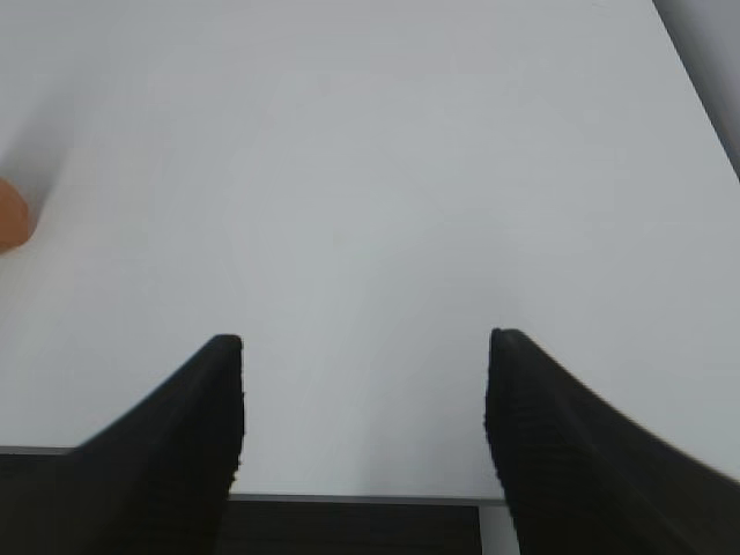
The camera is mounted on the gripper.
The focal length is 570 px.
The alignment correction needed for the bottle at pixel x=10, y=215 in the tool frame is 253 mm to the left and 72 mm down.
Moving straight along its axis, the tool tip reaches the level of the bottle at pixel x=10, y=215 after 298 mm.
